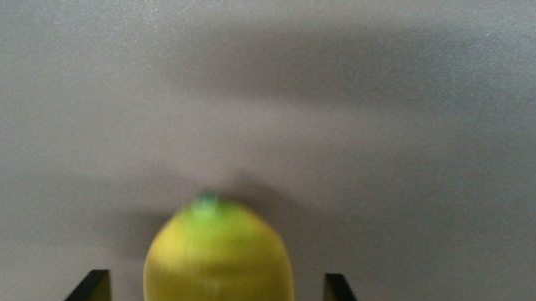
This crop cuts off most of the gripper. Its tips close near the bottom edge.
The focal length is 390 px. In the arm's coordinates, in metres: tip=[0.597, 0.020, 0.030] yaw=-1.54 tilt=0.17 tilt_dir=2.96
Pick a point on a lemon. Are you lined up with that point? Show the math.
Lemon: at (219, 288)
Spot straight below the gripper: (217, 294)
Gap right in the image ~ 0.004 m
Gap up in the image ~ 0.022 m
Image right, in the arm's axes = (cos(yaw), sin(yaw)) = (cos(-1.54), sin(-1.54)) = (0.031, -1.000)
Image up, in the arm's axes = (-sin(yaw), cos(yaw)) = (1.000, 0.031)
Move = gap right * image right + gap up * image up = 0.004 * (0.031, -1.000) + 0.022 * (1.000, 0.031) = (0.022, -0.003) m
Goal = tip + move = (0.597, 0.020) + (0.022, -0.003) = (0.619, 0.017) m
Length of the move = sqrt(0.022**2 + (-0.003)**2) = 0.022 m
Lined up (within 0.02 m)? 0.022 >= 0.02, so no
